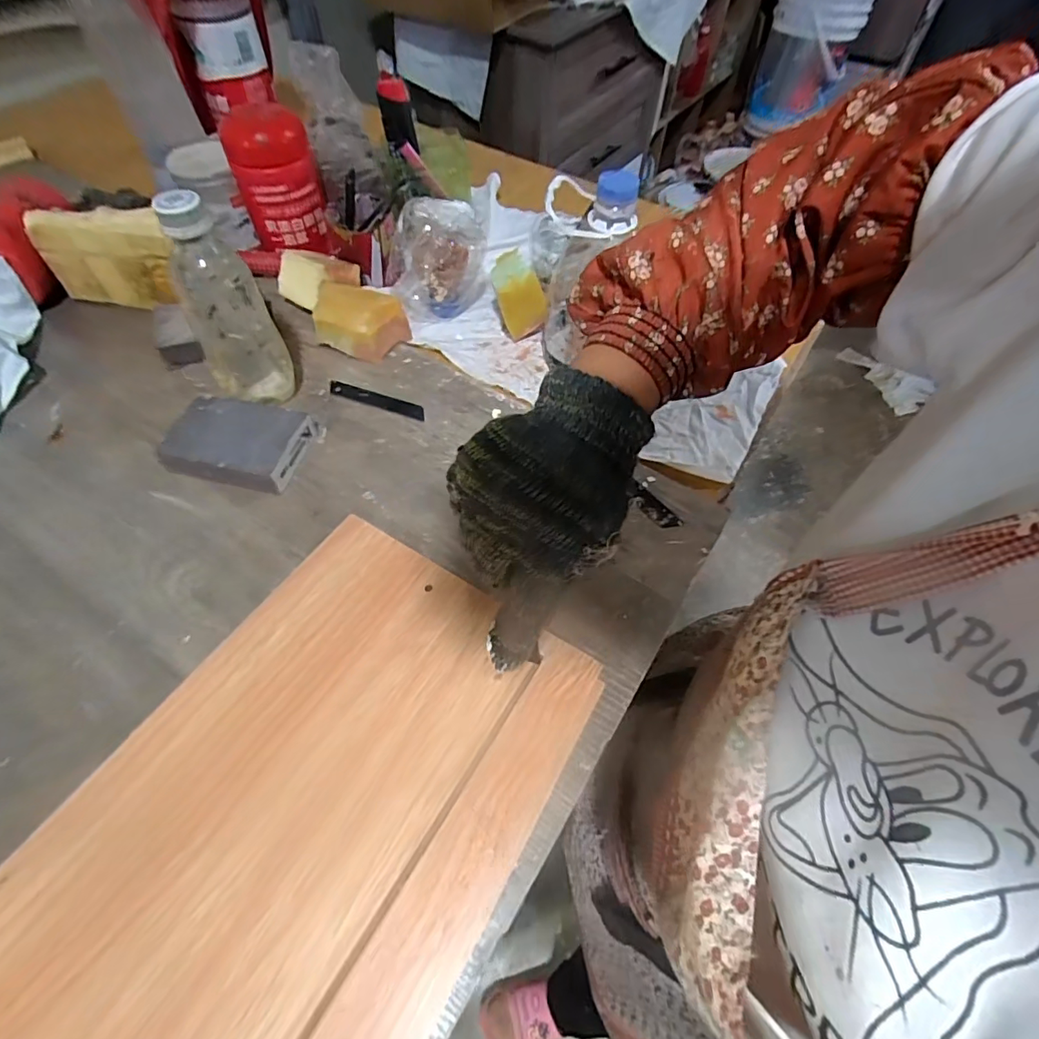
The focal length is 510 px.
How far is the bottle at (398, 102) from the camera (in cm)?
54.1
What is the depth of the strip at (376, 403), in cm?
47.5
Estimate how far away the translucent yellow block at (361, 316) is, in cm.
50.5
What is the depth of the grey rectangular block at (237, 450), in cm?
42.1
